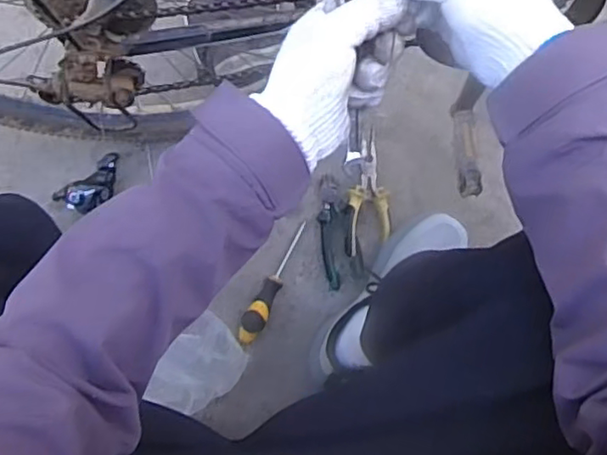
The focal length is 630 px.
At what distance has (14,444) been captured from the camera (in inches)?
12.76

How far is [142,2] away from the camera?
2.070 feet

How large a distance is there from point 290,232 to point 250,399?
25.3 cm

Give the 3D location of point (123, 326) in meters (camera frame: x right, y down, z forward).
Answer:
(-0.116, 0.064, 0.404)

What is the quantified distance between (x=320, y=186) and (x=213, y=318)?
0.831 ft

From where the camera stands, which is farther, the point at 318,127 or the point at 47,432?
the point at 318,127

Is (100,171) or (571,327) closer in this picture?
(571,327)

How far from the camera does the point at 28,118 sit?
87.7cm

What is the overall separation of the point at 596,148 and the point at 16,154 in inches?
33.66

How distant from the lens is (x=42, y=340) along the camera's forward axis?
376 mm

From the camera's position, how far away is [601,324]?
0.409 metres

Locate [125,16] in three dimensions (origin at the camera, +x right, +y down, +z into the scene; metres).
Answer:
(-0.175, -0.207, 0.617)

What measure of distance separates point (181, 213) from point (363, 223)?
21.96 inches

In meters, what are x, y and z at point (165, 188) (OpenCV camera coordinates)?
(-0.091, -0.026, 0.415)

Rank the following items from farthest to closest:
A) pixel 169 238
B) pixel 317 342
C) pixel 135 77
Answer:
1. pixel 317 342
2. pixel 135 77
3. pixel 169 238

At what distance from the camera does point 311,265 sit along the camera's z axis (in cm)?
94.9

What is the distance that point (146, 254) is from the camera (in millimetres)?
407

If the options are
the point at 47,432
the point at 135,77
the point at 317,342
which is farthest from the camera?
the point at 317,342

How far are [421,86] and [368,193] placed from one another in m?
0.182

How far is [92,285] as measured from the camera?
1.299ft

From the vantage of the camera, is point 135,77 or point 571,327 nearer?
point 571,327

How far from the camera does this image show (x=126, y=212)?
41.5 cm
